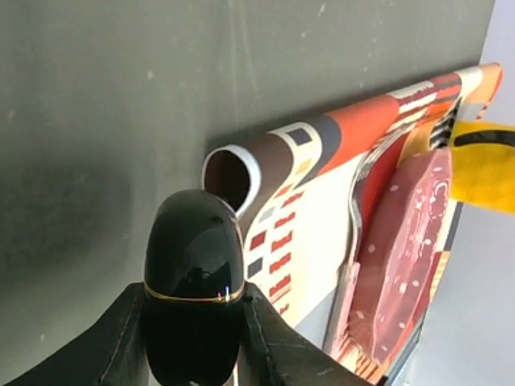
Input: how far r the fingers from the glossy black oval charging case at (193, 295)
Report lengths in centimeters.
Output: 3.0 cm from the fingertips.
